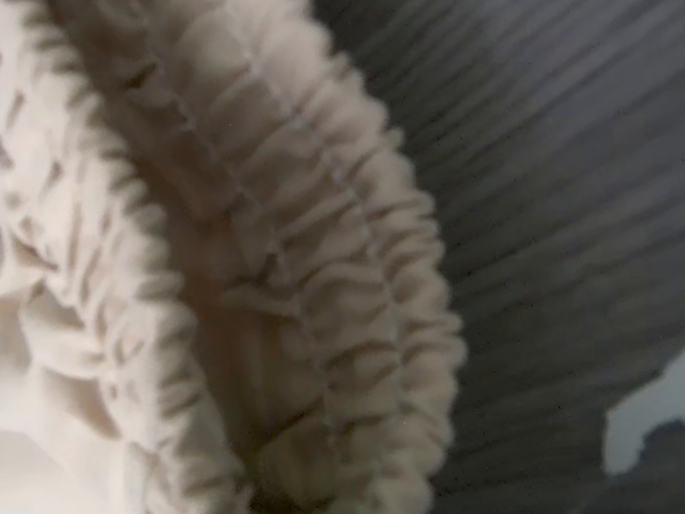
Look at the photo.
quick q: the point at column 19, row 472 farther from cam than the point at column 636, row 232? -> yes
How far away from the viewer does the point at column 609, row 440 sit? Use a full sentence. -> From the lens, the point at column 609, row 440 is about 8.1 centimetres away.
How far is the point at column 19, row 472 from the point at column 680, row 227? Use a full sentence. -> Measured point to point, the point at column 19, row 472 and the point at column 680, row 227 are 13.5 centimetres apart.
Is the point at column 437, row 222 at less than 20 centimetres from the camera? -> yes
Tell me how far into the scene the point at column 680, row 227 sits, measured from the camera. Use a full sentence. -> The point at column 680, row 227 has a depth from the camera of 7.0 centimetres.
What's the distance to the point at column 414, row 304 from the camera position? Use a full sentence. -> The distance from the camera to the point at column 414, row 304 is 8.3 centimetres.
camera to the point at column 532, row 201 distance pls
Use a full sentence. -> The point at column 532, row 201 is at a depth of 7.8 centimetres.
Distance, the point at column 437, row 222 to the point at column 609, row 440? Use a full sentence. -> A string stretched from the point at column 437, row 222 to the point at column 609, row 440 would measure 3.2 centimetres.
